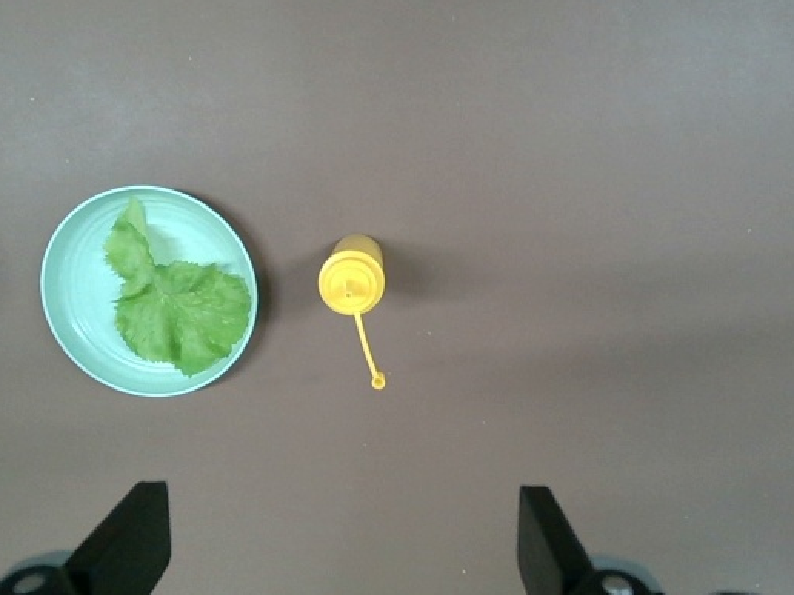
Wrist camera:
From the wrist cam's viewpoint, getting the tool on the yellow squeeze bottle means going up.
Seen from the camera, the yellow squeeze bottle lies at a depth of 41.7 cm.
